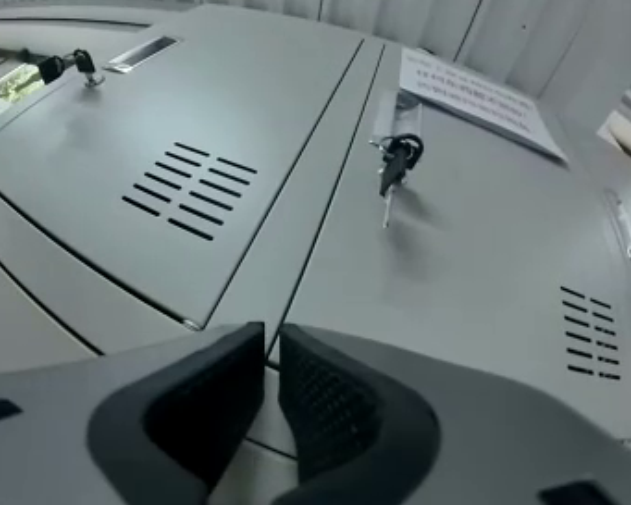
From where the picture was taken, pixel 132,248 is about 129 mm away.
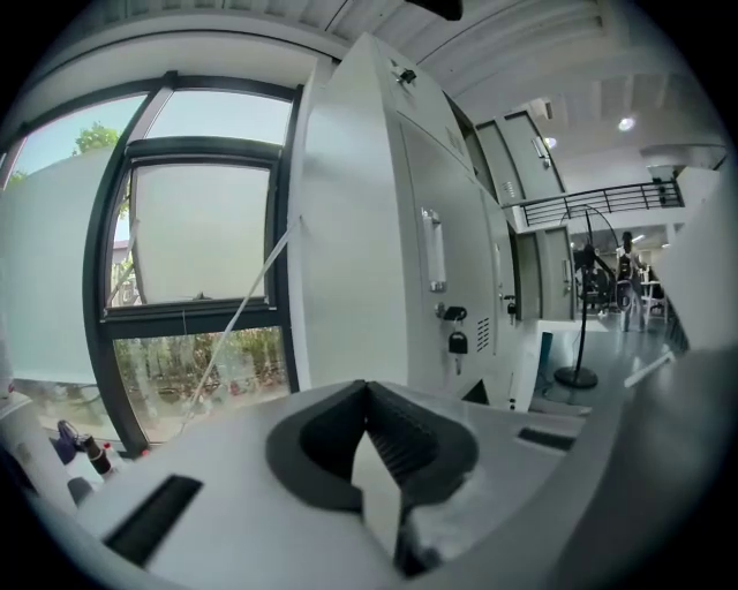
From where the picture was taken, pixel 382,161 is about 188 mm away.
